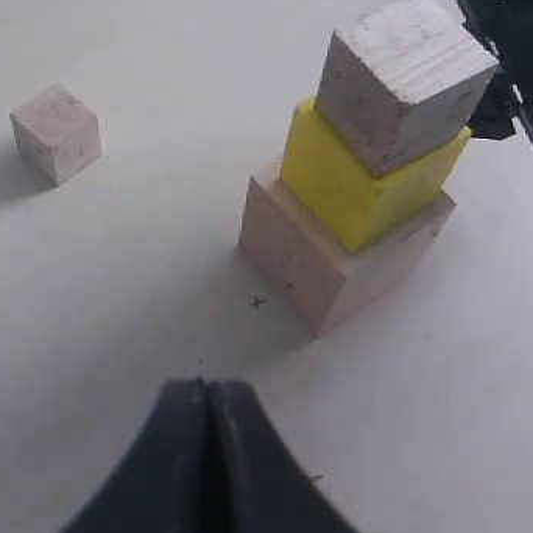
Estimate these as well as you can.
Width of the grainy wood cube at (x=58, y=136) please.
1: 54 millimetres
2: 30 millimetres
1

depth of the yellow cube at (x=359, y=204)
1: 704 millimetres
2: 362 millimetres
2

What depth would a depth sensor at the camera report for the grainy wood cube at (x=58, y=136)?
1: 470 millimetres
2: 226 millimetres
1

